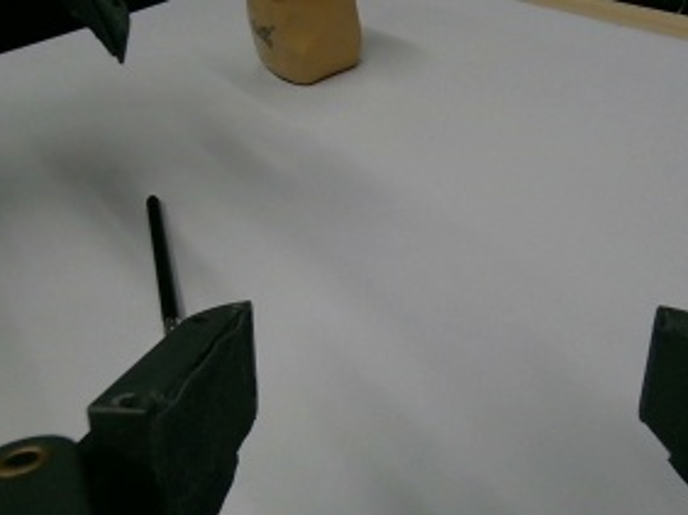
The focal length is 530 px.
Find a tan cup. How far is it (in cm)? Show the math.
Position in the image: (306, 30)
Edge pixels: (254, 42), (359, 42)
Apparent size = 359 - 254 = 105 px
True size ~ 7.4 cm
Depth = focal length * true size / apparent size = 530 * 7.4 / 105 = 37.4 cm
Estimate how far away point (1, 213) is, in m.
0.303
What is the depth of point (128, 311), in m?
0.236
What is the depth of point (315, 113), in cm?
34.6
